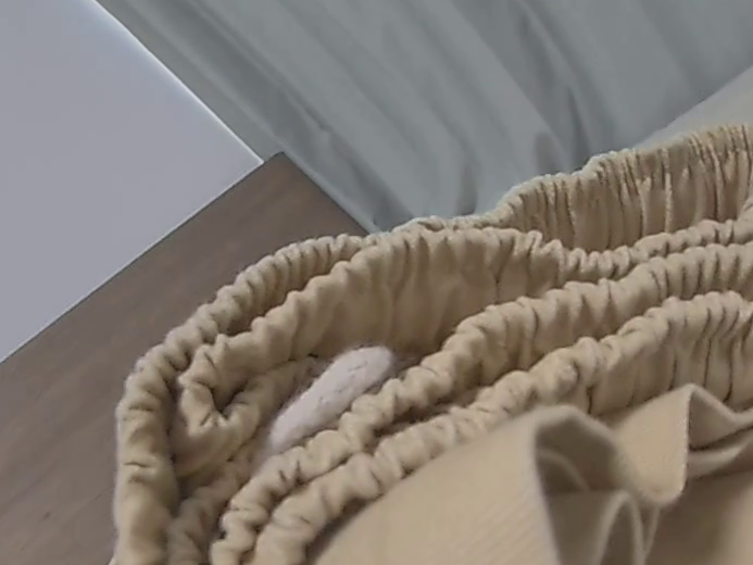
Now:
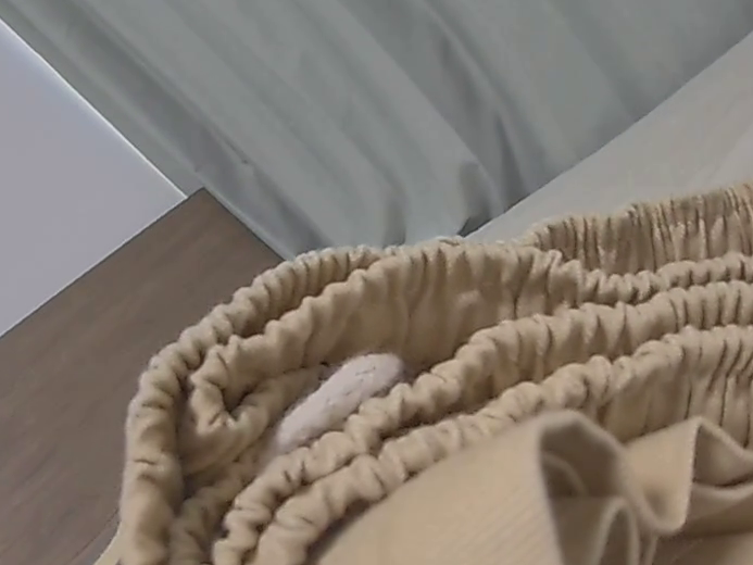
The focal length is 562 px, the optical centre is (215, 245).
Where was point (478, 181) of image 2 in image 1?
[551, 151]
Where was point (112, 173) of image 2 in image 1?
[193, 137]
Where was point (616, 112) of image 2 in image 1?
[683, 91]
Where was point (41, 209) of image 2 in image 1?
[128, 169]
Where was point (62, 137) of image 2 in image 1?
[144, 101]
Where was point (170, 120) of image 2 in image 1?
[250, 86]
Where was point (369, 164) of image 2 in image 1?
[447, 133]
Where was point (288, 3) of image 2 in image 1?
out of view
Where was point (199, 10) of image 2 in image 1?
out of view
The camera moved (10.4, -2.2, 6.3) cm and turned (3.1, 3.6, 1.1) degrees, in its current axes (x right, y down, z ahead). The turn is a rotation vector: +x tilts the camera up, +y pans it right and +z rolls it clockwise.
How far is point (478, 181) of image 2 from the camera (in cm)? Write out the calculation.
Match in image 1: (551, 151)
Lens distortion: too large to triangulate
Depth ≈ 98.1 cm
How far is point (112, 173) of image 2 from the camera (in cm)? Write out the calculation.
Match in image 1: (193, 137)
Lens distortion: small
Corrected for the turn = (193, 137) rotated by (-3.1, -3.6, -1.1) degrees = (156, 169)
Disparity in x = 156 - 112 = 44 px
Pixels from centre = 156 - 215 = -59 px
Depth = (focal length × move right - pixels from centre × move ahead) / disparity = (562 × 10.4 - (-59) × 6.3) / 44 = (5844.8 - (-371.7)) / 44 = 6216.5 / 44 = 141.3 cm
